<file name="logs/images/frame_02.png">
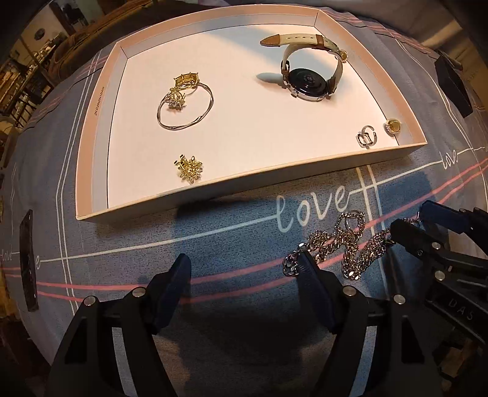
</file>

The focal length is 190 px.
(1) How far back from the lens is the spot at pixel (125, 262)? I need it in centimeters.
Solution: 12.1
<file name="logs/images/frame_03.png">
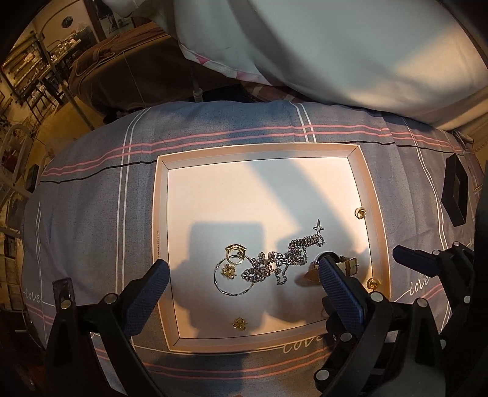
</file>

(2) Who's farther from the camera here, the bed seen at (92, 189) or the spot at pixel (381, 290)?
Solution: bed seen at (92, 189)
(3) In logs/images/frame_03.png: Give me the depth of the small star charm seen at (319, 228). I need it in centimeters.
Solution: 23.5
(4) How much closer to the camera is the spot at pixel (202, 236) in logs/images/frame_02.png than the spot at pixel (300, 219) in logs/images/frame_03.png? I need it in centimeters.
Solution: 11.5
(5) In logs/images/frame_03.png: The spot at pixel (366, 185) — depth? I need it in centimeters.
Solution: 23.4
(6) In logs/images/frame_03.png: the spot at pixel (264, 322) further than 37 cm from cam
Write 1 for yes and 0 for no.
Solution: 0
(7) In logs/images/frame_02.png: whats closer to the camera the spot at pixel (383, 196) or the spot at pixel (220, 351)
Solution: spot at pixel (220, 351)
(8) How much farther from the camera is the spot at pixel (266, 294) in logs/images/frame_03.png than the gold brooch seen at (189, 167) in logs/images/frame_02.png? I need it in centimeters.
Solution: 8.2
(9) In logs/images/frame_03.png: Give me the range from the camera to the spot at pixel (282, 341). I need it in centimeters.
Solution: 16.8
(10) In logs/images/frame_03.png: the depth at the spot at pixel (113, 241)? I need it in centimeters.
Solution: 22.4
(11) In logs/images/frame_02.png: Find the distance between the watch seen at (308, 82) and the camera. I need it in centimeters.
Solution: 13.4
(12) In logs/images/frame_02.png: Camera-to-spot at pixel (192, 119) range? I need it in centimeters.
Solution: 14.0
